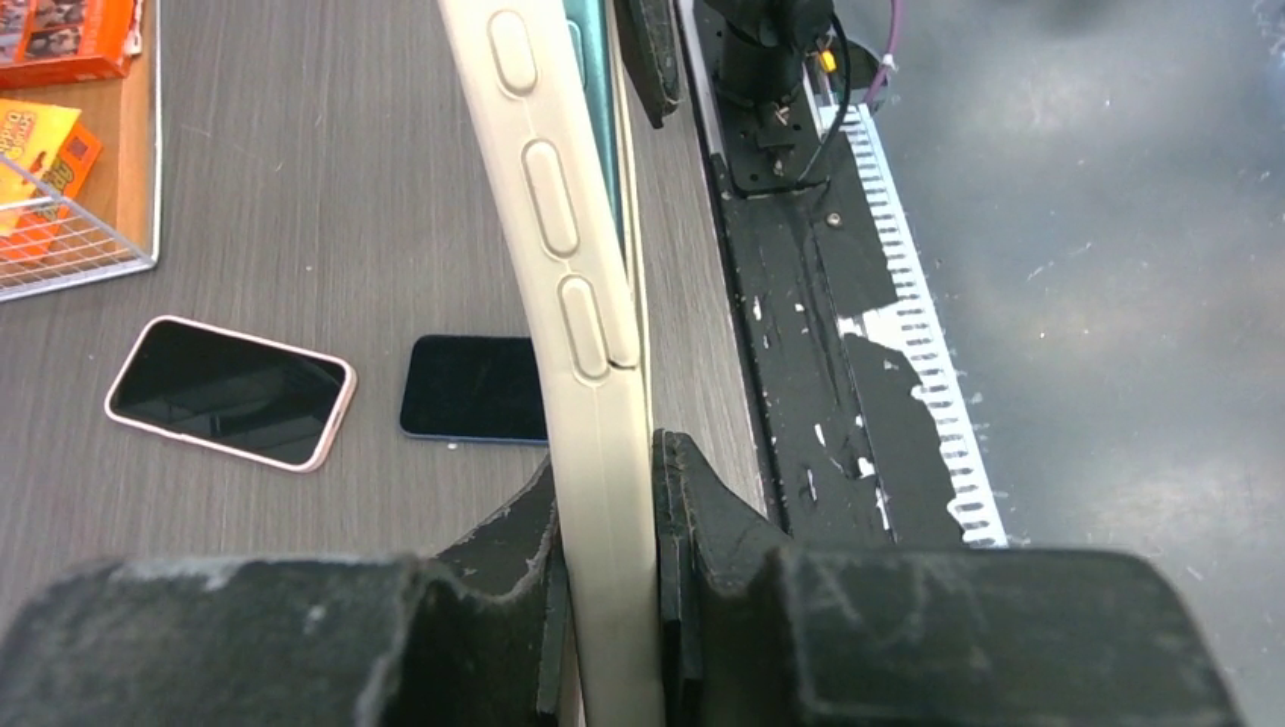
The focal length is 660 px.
(1) how wide would u say the pink-cased phone at x=231, y=391 is
Measure in centimetres. Return JSON.
Solution: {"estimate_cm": 7.7}
(2) Which is the far one, the case at x=584, y=303 or the pink-cased phone at x=231, y=391? Return JSON.
Solution: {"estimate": "pink-cased phone"}
